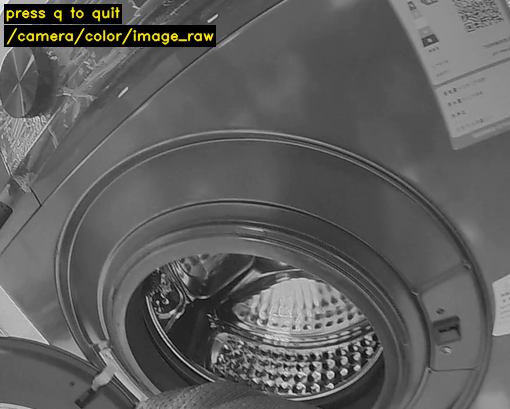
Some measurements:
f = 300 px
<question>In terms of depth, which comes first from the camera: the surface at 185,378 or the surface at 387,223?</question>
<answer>the surface at 387,223</answer>
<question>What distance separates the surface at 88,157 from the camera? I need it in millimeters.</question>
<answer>218 millimetres</answer>
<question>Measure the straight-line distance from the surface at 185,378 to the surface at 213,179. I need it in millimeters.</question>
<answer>322 millimetres</answer>
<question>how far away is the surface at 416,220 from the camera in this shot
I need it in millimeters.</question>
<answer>193 millimetres</answer>
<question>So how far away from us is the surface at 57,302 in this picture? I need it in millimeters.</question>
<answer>301 millimetres</answer>
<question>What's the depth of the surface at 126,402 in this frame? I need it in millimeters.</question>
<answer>322 millimetres</answer>
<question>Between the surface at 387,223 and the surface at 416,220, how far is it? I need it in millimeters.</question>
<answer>19 millimetres</answer>
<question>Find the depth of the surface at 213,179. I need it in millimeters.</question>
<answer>217 millimetres</answer>
